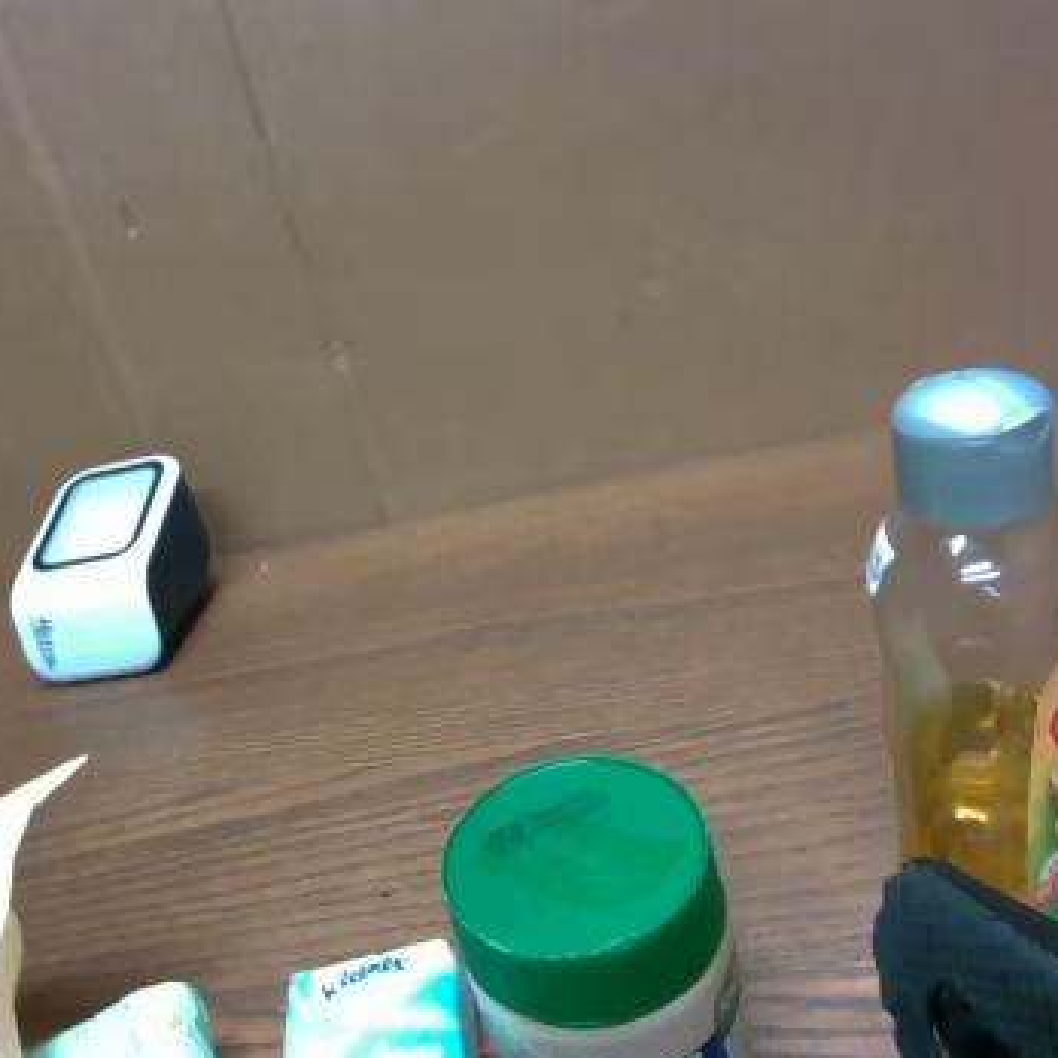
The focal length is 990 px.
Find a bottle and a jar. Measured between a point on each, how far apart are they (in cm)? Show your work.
Bottle: at (980, 567), depth ≈ 21.1 cm
Jar: at (582, 871), depth ≈ 23.1 cm
Offset in the image plane ≈ 10.9 cm
Depth offset = 23.1 − 21.1 = 2.0 cm
Total distance = √(offset in the image plane² + depth offset²) = √(10.9² + 2.0²) = 11.1 cm
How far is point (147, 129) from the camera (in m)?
0.569
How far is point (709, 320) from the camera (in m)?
0.568
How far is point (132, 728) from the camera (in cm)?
51.3
